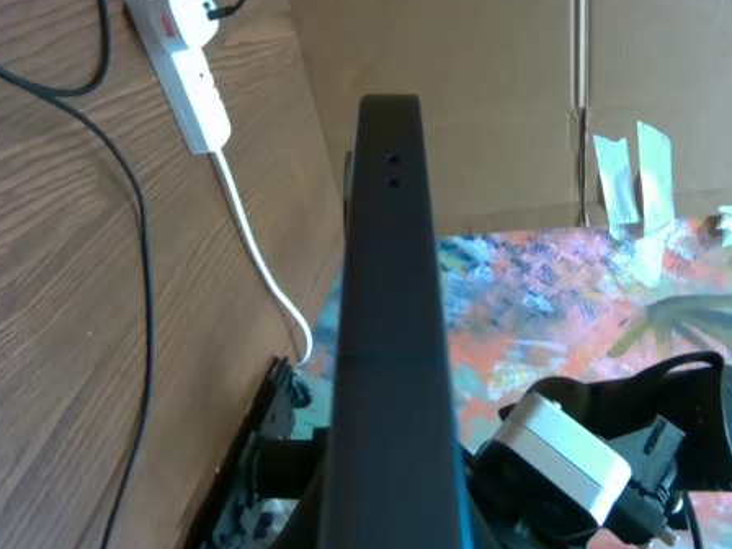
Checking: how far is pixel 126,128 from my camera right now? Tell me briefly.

18.5 in from the camera.

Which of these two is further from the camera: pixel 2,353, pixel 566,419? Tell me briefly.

Farther: pixel 2,353

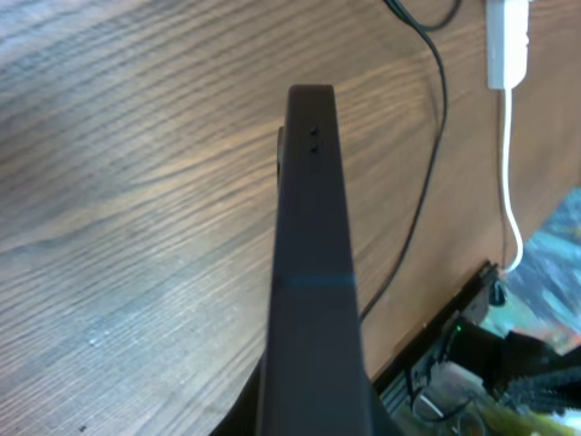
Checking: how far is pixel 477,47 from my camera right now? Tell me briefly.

17.7 in from the camera.

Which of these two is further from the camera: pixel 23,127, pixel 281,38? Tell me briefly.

Farther: pixel 281,38

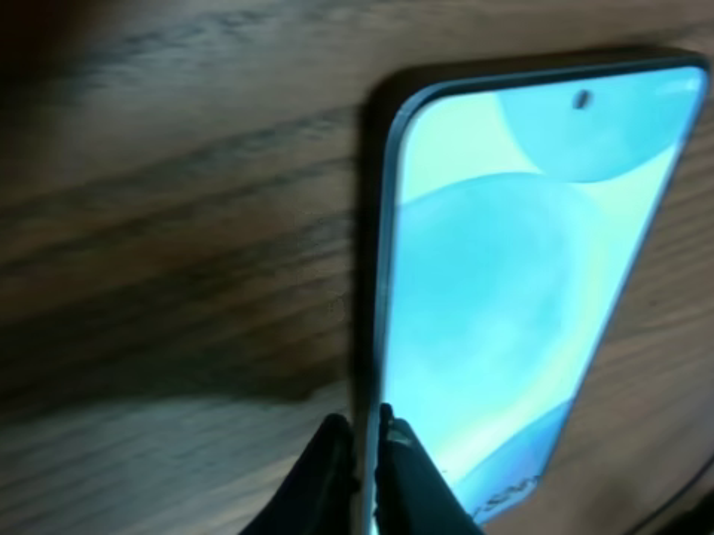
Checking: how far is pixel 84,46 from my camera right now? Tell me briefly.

2.1 in from the camera.

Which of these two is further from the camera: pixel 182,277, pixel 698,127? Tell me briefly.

Farther: pixel 698,127

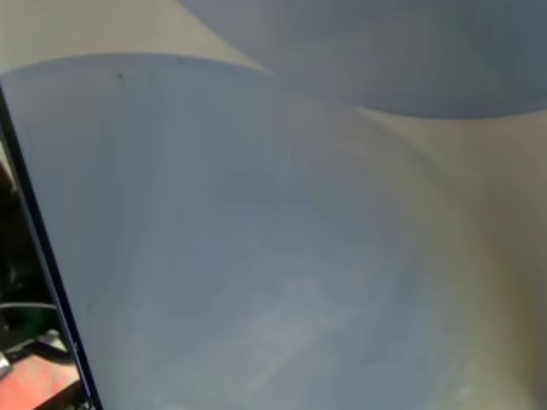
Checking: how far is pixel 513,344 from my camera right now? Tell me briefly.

3.0 in from the camera.

